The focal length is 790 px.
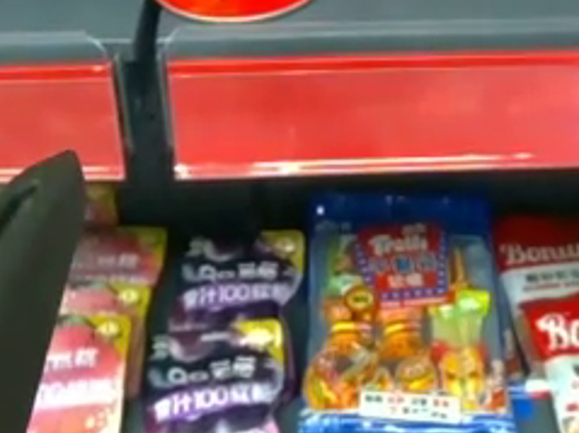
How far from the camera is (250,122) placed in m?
0.252

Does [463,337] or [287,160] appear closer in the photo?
[287,160]

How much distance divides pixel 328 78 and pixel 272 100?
1.9 cm

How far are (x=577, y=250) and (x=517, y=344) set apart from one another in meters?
0.102

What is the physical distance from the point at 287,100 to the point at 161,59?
0.042 meters

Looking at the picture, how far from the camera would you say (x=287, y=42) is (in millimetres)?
249

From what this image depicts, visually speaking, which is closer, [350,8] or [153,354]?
[350,8]

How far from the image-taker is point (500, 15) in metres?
0.254

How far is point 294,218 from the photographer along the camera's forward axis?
2.307 feet

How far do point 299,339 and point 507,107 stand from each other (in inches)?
15.90

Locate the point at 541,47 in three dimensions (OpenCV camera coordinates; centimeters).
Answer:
(7.8, -5.3, 24.3)

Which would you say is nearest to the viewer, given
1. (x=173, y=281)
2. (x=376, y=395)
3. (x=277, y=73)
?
(x=277, y=73)

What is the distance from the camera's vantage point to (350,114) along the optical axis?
250 mm

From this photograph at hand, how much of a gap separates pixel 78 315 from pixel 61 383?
58mm

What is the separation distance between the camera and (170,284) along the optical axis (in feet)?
2.192

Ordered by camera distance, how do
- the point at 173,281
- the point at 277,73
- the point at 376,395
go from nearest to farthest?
1. the point at 277,73
2. the point at 376,395
3. the point at 173,281

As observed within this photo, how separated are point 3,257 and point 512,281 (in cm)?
59.1

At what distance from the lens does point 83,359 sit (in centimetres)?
59.7

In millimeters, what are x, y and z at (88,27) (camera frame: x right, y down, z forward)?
(-65, -61, 260)

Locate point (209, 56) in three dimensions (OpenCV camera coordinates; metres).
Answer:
(-0.024, -0.050, 0.248)

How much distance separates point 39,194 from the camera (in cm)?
11.6

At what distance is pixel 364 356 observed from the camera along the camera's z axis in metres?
0.591

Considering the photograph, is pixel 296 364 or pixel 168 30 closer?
pixel 168 30
